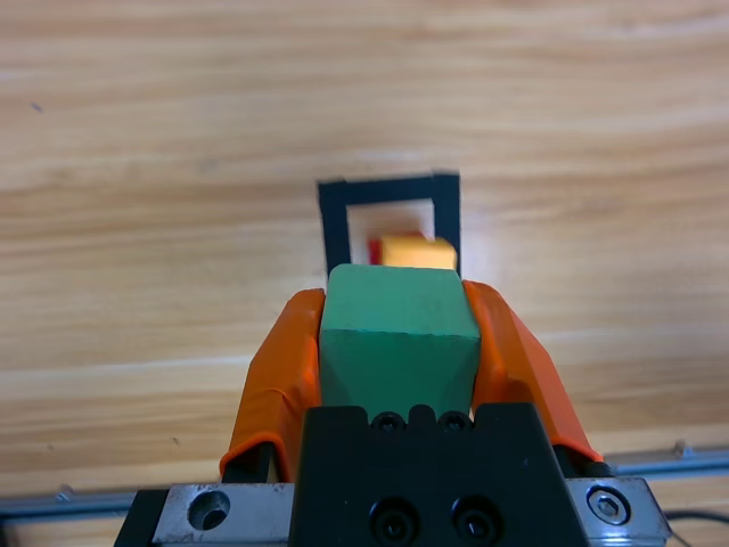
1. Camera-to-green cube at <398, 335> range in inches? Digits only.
4.4
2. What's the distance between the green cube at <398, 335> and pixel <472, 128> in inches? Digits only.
9.9
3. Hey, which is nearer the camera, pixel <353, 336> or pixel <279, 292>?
pixel <353, 336>
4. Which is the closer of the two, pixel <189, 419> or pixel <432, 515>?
pixel <432, 515>
